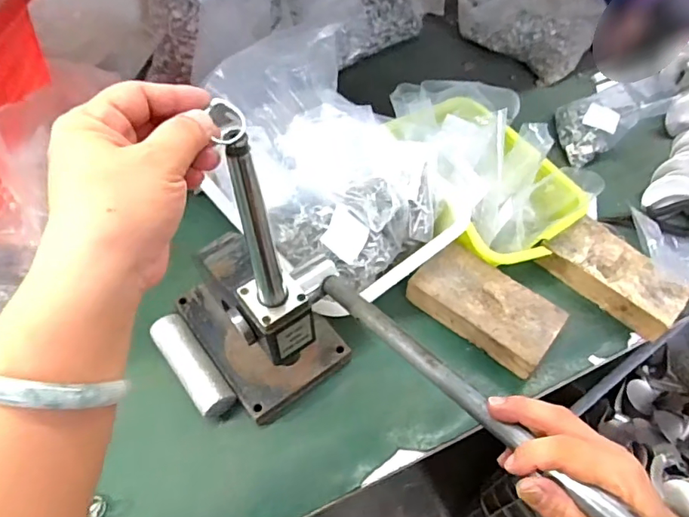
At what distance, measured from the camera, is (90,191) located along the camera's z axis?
0.233 metres

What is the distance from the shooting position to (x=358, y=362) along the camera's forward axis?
1.969ft

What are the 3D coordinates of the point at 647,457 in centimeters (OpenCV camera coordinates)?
(52.3, 34.3, 83.1)

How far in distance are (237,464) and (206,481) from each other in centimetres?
3.4

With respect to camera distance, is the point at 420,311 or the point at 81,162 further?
the point at 420,311

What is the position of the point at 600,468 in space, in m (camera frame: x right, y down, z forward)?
(0.154, 0.126, 0.291)

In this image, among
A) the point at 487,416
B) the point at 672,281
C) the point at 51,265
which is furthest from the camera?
the point at 672,281

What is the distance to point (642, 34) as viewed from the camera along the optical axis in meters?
1.087

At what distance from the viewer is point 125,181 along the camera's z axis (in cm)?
23.5

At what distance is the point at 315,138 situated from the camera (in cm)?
63.8

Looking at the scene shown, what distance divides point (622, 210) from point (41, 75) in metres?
0.808

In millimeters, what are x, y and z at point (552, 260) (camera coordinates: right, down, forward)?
(277, 3, 659)

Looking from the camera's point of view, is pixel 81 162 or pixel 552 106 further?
pixel 552 106

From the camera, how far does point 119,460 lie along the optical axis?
548 millimetres

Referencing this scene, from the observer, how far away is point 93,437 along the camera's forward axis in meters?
0.243

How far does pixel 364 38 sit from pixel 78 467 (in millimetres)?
818

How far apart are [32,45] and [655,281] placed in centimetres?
84.4

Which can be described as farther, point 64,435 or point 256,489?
point 256,489

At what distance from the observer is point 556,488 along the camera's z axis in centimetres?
29.4

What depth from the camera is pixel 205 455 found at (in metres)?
0.556

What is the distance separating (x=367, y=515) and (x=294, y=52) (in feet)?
3.397

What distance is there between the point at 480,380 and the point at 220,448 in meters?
0.309

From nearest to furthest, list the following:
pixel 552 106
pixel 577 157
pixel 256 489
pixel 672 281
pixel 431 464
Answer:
pixel 256 489 → pixel 672 281 → pixel 577 157 → pixel 552 106 → pixel 431 464
